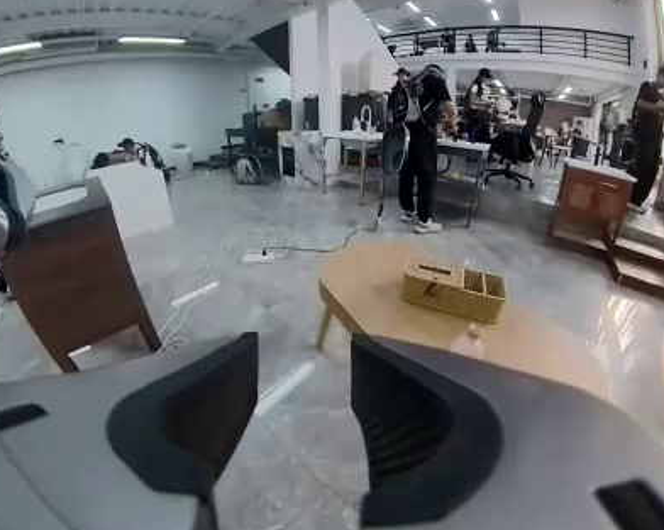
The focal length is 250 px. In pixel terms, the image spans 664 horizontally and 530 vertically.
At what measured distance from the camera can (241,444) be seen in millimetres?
859

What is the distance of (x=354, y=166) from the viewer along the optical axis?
12.184 ft

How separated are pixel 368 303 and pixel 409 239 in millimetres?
1595

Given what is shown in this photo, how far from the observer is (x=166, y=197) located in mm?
2279

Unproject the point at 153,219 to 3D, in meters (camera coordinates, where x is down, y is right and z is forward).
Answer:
(-0.420, -1.860, 2.265)

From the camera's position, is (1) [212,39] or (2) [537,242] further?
(1) [212,39]

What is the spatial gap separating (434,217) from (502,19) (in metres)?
7.981

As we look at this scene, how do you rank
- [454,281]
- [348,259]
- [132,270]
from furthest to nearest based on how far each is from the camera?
1. [132,270]
2. [348,259]
3. [454,281]

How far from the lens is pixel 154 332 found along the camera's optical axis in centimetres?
110.2

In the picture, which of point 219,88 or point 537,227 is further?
point 219,88

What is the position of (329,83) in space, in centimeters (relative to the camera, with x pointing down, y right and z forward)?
(-257.3, 1.4, 308.8)

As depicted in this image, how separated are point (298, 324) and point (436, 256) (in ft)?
4.157

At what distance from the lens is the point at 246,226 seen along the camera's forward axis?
2462 mm

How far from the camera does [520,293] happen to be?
1.621m

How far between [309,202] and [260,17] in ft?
11.971

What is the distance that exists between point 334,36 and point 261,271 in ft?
11.539

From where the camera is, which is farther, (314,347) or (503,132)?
(503,132)

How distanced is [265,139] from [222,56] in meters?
2.841

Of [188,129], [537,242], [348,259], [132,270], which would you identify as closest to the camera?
[348,259]

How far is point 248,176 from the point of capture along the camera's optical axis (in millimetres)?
3804

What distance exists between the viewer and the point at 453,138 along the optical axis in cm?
236.5

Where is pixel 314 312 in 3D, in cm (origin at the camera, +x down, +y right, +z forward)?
(27.7, -10.1, 150.0)

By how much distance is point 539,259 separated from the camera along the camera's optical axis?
1.963 metres
